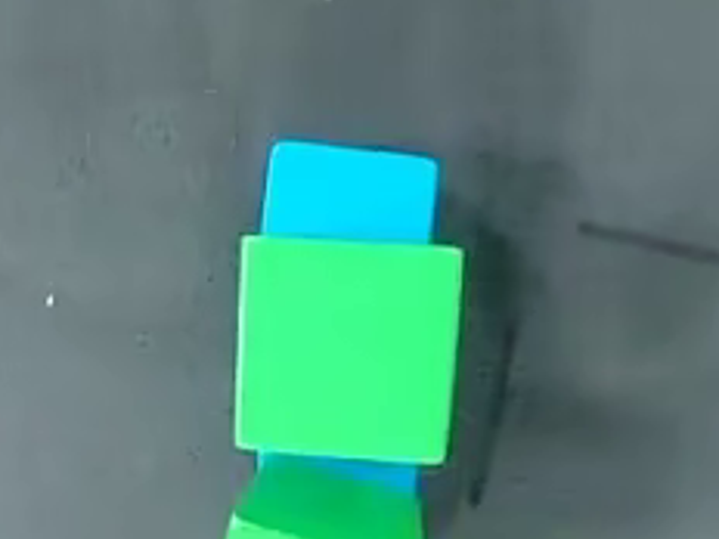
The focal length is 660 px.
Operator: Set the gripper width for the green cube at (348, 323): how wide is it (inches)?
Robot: 1.1
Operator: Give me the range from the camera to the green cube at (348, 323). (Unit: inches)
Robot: 3.4
